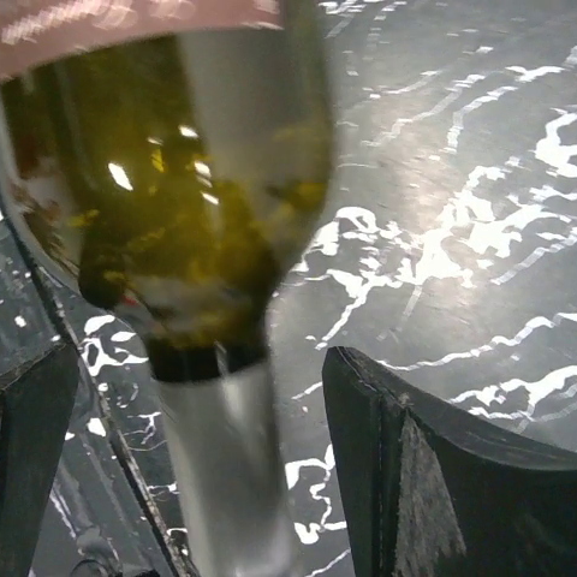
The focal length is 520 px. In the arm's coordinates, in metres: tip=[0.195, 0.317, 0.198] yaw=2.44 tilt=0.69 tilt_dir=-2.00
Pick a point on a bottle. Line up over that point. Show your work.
Bottle: pixel (158, 96)
Spot straight below the gripper: (200, 355)
Offset right in the image ~ 0.008 m, ignoring height (the point only appears left of the landing spot because of the viewpoint)
Offset up in the image ~ 0.062 m
Image right, in the arm's axes = (cos(yaw), sin(yaw)) = (cos(2.44), sin(2.44)) = (-0.764, 0.645)
Image up, in the arm's axes = (-sin(yaw), cos(yaw)) = (-0.645, -0.764)
Move = offset right * image right + offset up * image up = 0.008 * (-0.764, 0.645) + 0.062 * (-0.645, -0.764) = (-0.046, -0.042) m
New position = tip + move = (0.195, 0.317) + (-0.046, -0.042) = (0.149, 0.275) m
Distance to move = sqrt((-0.046)**2 + (-0.042)**2) = 0.062 m
Lined up to begin with (within 0.02 m)? 0.062 >= 0.02, so no
